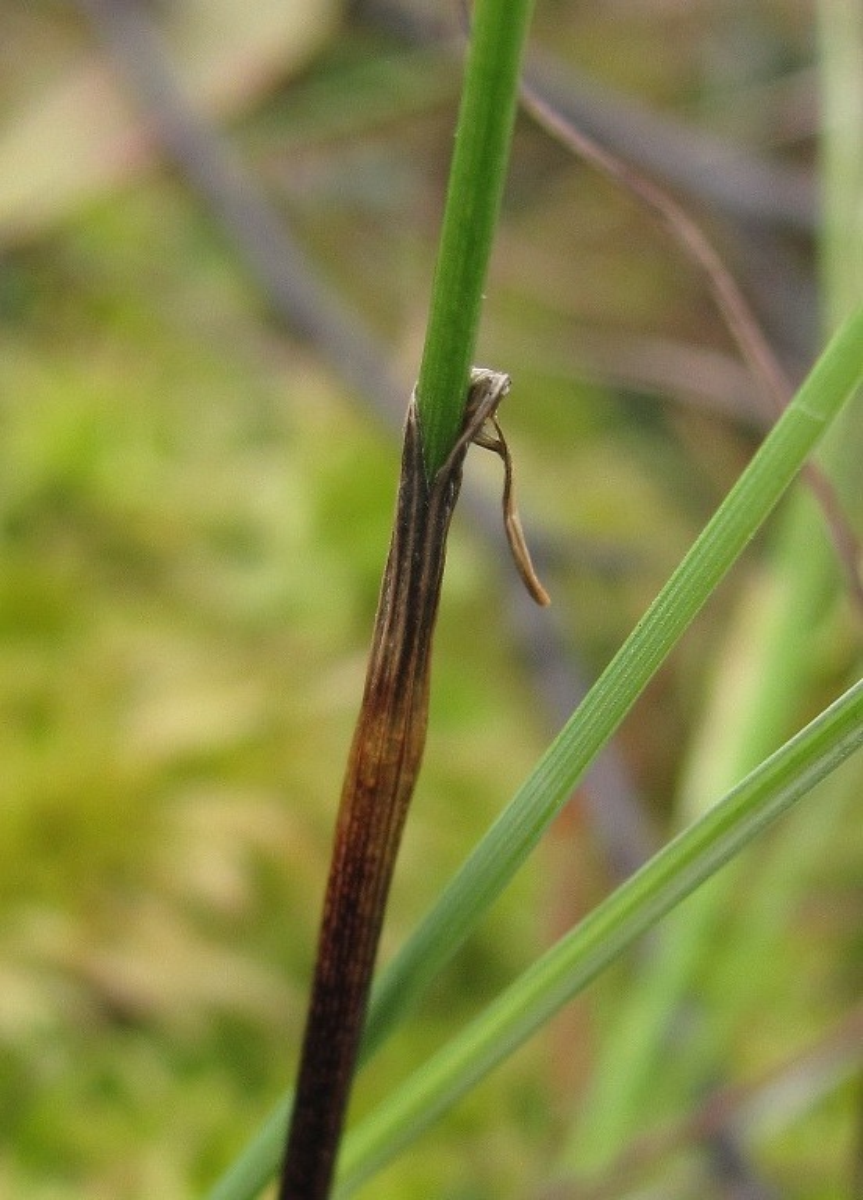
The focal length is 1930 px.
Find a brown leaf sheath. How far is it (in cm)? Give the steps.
Pixel: (379, 794)
Endpoints: (297, 1194), (479, 369)
Apparent size = √((479 − 297)² + (1194 − 369)²) = 845 px
Real size ≈ 3.3 cm
Depth = focal length × real size / apparent size = 1930 × 3.3 / 845 = 7.5 cm
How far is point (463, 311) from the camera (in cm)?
6.2
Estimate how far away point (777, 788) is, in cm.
6.8
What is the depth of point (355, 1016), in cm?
7.8
